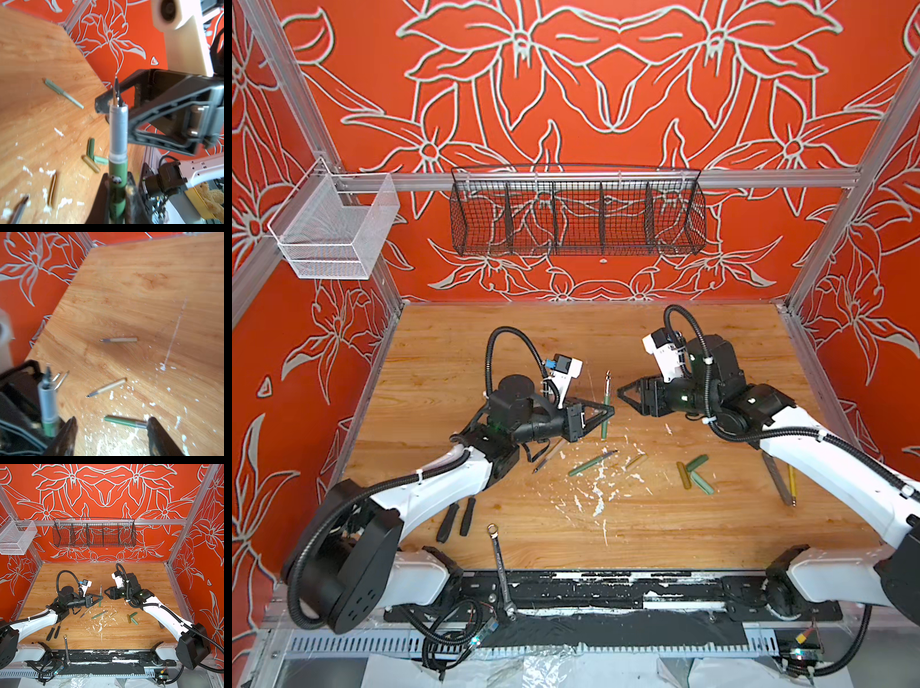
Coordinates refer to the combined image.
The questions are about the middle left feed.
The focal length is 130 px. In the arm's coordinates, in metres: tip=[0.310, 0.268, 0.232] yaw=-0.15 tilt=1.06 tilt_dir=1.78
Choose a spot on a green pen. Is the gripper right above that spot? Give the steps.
Green pen: at (124, 421)
Where the gripper would land: (169, 423)
Gap right in the picture ≈ -0.092 m
Gap up in the picture ≈ 0.003 m
Picture right, in the arm's axes = (cos(yaw), sin(yaw)) = (cos(-0.15), sin(-0.15)) = (0.989, -0.149)
Picture up, in the arm's axes = (-sin(yaw), cos(yaw)) = (0.149, 0.989)
Move = gap right × picture right + gap up × picture up = -0.092 × (0.989, -0.149) + 0.003 × (0.149, 0.989) = (-0.091, 0.017) m
New position = tip + move = (0.310, 0.268) + (-0.091, 0.017) = (0.219, 0.285) m
Length of the move = √((-0.091)² + 0.017²) = 0.093 m
Lined up (within 0.02 m)? 0.093 ≥ 0.02, so no
